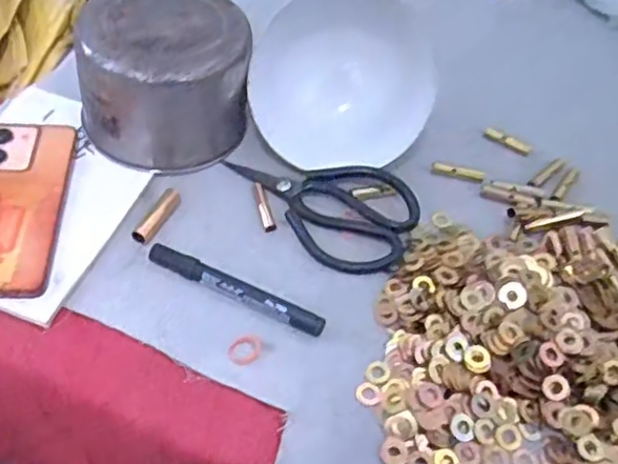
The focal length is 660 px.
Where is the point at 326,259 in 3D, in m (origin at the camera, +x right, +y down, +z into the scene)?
(0.013, 0.021, 0.501)

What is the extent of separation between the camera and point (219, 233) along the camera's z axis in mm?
504

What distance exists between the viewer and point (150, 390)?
42.1 centimetres

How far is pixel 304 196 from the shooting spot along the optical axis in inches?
20.74

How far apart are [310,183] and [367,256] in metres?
0.078

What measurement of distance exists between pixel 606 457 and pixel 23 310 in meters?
0.390

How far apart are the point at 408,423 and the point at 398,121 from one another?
0.239 meters

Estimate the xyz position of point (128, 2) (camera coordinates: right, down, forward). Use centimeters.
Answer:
(-14.1, -17.9, 51.0)

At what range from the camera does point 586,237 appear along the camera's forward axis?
51.9 centimetres

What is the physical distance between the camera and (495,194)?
21.84 inches

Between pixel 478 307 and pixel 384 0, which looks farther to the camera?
pixel 384 0

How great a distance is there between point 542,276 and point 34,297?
1.161 feet

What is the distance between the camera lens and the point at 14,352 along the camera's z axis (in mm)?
431

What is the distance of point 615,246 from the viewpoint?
20.61 inches

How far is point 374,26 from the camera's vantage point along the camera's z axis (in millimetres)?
525

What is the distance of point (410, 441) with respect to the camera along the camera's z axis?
16.39 inches

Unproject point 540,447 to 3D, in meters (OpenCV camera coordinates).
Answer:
(0.145, 0.135, 0.427)

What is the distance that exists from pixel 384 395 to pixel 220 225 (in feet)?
0.583

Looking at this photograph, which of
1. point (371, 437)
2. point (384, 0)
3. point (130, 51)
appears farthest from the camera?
point (384, 0)

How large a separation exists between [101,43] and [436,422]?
345 mm

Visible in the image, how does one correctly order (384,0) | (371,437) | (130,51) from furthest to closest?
(384,0), (130,51), (371,437)

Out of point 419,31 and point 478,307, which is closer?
point 478,307
